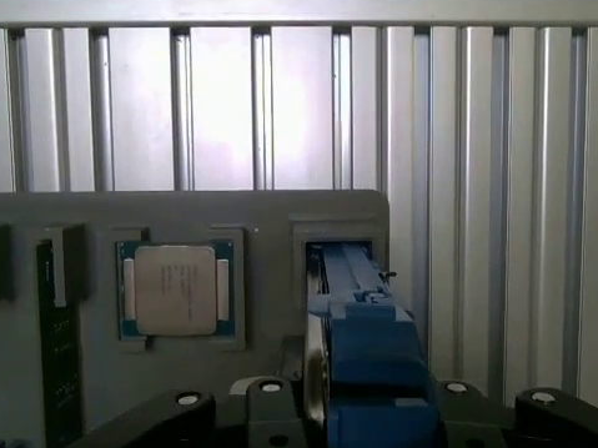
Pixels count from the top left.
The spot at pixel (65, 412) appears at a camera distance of 23.7cm.
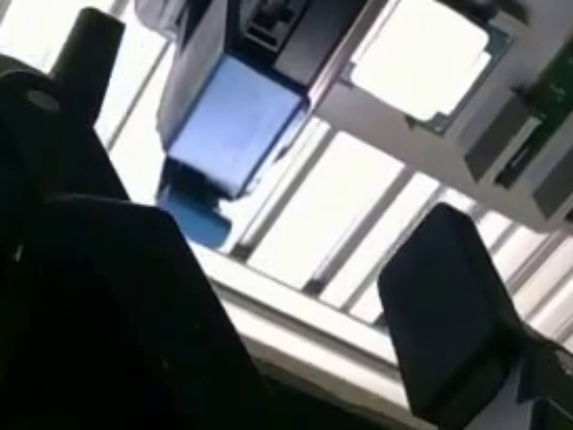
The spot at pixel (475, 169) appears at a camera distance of 33.3cm.
